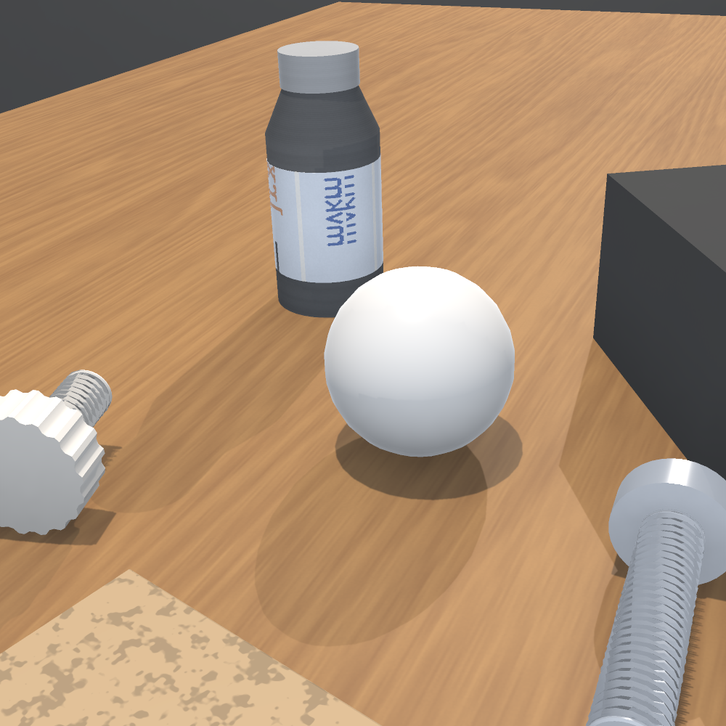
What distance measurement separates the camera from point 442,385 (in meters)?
0.269

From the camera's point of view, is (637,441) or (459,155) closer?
(637,441)

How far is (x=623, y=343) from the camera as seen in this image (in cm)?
33.8

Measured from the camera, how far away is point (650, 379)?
0.318 m

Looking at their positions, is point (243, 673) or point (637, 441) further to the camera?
point (637, 441)

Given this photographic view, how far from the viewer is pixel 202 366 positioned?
35.8 cm

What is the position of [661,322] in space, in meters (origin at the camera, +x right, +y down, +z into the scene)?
(0.092, -0.012, 0.305)

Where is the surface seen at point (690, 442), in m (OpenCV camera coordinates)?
(0.097, 0.023, 0.292)

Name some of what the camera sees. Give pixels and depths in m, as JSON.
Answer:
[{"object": "ball", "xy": [419, 361], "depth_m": 0.267}, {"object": "bottle", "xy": [323, 179], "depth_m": 0.364}]

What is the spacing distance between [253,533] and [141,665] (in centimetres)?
7.4

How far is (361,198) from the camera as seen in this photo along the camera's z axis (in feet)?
1.225

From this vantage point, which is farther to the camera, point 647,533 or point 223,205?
point 223,205

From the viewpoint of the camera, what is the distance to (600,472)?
0.291 m

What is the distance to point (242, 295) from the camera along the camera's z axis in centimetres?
41.3

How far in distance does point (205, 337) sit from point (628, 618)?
21.6 cm

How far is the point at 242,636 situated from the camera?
23.6 cm

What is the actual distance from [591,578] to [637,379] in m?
0.098

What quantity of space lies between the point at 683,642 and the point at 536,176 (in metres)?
0.373
